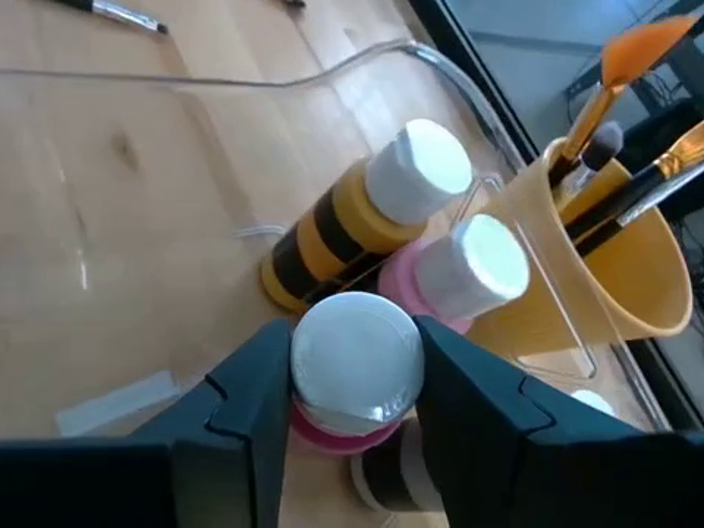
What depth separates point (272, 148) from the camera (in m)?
0.249

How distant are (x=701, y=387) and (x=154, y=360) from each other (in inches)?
104.37

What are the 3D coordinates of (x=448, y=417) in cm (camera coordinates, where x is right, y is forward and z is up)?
(1.6, 8.3, -2.6)

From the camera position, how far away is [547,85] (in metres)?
2.624

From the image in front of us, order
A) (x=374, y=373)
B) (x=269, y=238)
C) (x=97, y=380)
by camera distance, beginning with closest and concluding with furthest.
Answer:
(x=374, y=373) → (x=97, y=380) → (x=269, y=238)

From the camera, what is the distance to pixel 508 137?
0.372 metres

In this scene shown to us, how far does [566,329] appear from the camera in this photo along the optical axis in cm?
18.0

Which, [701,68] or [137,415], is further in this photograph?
[701,68]

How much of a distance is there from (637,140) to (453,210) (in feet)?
8.351

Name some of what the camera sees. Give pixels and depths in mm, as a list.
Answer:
- small pink bottle (355,368): 91 mm
- orange cup (627,250): 212 mm

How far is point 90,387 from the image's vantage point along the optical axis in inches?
6.22

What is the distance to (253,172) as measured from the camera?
236mm

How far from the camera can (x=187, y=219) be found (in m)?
0.205

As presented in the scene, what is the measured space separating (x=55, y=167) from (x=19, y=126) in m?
0.022

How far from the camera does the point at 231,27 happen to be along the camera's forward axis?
0.272m

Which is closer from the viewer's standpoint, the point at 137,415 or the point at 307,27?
the point at 137,415

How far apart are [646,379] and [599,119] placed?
26.6 cm

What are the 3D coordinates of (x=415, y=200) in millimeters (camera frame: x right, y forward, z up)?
(19, 146, 19)
